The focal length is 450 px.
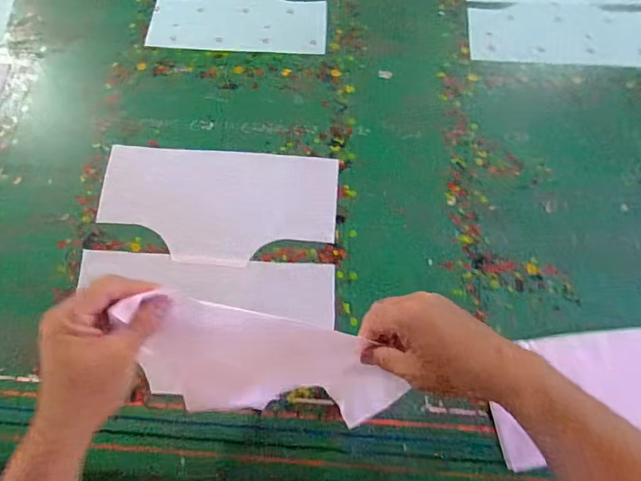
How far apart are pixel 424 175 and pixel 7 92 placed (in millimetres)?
639

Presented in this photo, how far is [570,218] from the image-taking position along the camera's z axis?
2.085ft

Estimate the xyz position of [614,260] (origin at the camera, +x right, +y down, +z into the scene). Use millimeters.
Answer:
(366, 19, 626)

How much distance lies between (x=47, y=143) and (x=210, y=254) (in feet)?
1.01

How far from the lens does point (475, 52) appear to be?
70.2cm

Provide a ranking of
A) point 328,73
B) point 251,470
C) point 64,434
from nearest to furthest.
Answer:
point 64,434 → point 251,470 → point 328,73

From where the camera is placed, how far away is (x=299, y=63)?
2.193 feet

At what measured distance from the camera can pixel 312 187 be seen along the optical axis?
61.8 centimetres

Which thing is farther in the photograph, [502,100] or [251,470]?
[502,100]

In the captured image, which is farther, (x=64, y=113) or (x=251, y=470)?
(x=64, y=113)

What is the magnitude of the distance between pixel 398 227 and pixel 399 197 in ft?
0.14

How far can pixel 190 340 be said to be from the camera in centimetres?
55.9

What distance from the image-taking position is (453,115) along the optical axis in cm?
66.8

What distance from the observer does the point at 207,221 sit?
592mm

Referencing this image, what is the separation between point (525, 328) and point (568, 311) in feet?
0.20

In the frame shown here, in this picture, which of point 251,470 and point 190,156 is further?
point 190,156

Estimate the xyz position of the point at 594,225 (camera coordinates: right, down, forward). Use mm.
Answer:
(352, -24, 636)

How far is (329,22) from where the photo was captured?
0.69m

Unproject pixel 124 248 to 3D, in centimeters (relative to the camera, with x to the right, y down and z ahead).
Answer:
(-26.0, 1.0, 56.8)

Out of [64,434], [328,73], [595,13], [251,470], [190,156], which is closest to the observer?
[64,434]

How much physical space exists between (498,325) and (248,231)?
329 millimetres

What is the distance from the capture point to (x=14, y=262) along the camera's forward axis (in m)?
0.57

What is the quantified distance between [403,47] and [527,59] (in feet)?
0.61
